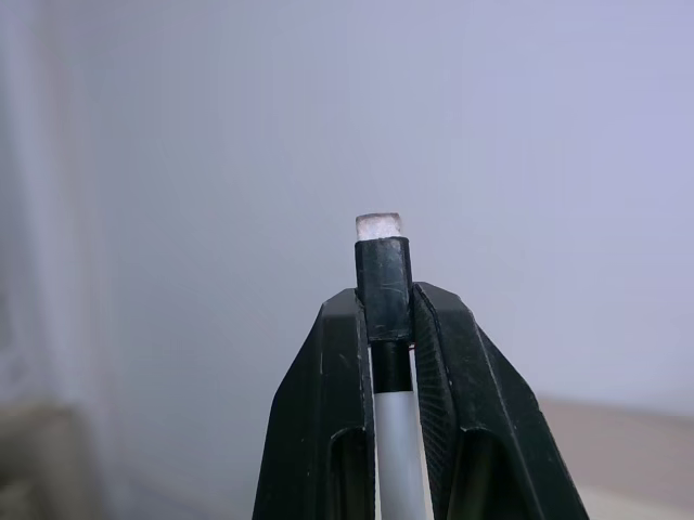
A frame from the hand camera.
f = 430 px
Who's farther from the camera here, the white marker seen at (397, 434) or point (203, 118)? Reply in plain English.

Farther: point (203, 118)

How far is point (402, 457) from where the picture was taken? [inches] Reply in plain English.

About 3.6 inches from the camera.

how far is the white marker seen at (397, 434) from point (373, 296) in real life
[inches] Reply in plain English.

That's roughly 1.2 inches.

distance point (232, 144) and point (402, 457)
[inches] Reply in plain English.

Estimated: 31.4 inches.

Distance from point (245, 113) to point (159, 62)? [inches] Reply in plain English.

8.9 inches or so.

